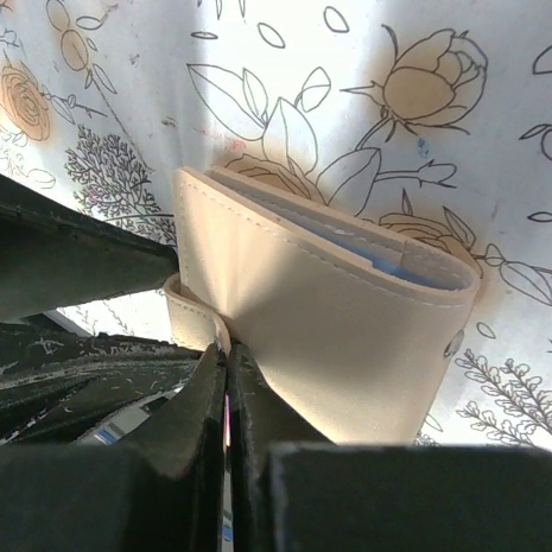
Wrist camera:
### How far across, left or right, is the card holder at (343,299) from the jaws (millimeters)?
26 millimeters right

